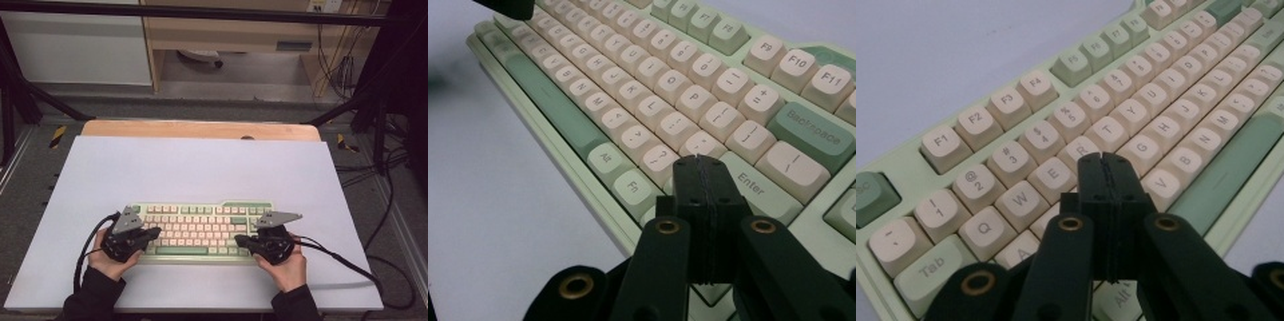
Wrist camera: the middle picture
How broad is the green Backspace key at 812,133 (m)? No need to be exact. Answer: ~0.02 m
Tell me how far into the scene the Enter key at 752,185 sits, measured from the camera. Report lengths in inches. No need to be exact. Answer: ~5 in
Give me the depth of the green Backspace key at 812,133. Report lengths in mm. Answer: ~127 mm
